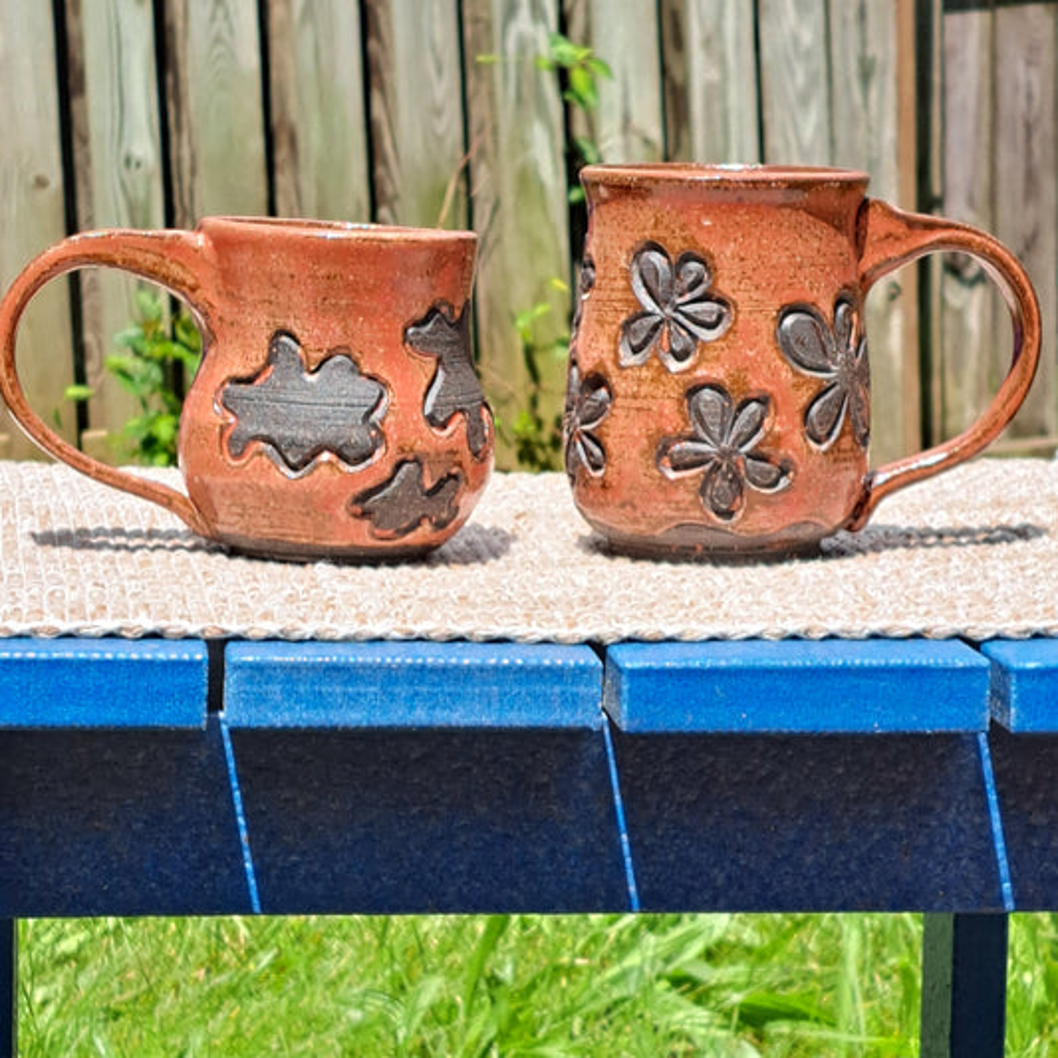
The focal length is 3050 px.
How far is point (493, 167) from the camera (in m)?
1.908
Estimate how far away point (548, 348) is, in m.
1.925
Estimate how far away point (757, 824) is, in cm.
77.9
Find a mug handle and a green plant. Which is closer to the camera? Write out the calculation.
Mug handle: at (1017, 290), depth ~ 87.3 cm
Green plant: at (527, 322), depth ~ 190.8 cm
Comparison: 87.3 < 190.8
Closer: mug handle
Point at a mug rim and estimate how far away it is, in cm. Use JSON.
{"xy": [721, 173], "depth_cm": 84.7}
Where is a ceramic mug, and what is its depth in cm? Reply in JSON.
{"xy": [747, 354], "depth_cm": 84.6}
